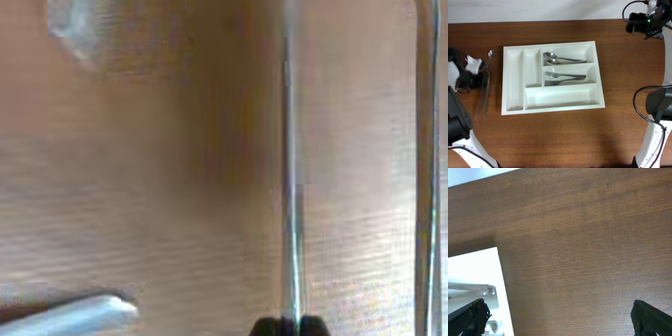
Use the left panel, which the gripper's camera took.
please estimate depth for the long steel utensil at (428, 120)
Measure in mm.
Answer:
Around 116 mm.
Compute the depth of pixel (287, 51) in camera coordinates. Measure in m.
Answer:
Around 0.110 m.
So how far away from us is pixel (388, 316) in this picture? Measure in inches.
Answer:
Around 5.1 in.
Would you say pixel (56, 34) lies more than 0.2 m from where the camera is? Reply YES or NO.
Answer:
NO.
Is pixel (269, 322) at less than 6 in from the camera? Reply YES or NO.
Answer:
YES.
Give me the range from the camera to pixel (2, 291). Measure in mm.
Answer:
Around 118 mm.
